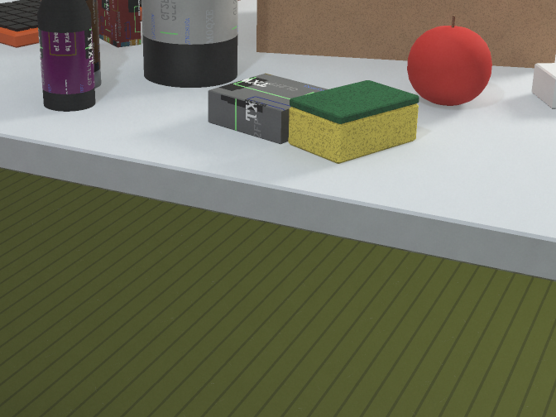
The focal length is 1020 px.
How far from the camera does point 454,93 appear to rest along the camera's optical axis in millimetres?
862

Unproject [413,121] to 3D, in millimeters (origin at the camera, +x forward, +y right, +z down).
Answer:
(793, 105, -68)

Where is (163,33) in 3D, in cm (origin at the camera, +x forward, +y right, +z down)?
(90.9, -10.2, -15.6)

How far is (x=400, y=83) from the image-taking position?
95.1 centimetres

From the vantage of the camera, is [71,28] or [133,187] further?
[71,28]

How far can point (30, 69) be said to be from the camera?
966 mm

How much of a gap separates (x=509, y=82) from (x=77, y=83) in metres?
0.404

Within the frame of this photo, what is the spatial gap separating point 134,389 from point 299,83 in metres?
0.889

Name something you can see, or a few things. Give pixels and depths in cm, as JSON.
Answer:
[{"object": "sponge", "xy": [352, 120], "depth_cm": 74.6}, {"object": "box", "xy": [257, 105], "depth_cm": 79.2}]

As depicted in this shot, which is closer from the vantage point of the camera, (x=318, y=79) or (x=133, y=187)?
(x=133, y=187)

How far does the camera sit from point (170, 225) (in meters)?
2.185

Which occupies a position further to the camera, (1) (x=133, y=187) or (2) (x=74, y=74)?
(2) (x=74, y=74)

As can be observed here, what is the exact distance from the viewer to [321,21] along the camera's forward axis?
1024 mm

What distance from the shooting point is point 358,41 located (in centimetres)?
102.7

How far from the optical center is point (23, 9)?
1124 mm

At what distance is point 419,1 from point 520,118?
0.202 m

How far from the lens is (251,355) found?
170.7 cm

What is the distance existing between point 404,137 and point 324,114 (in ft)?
0.258
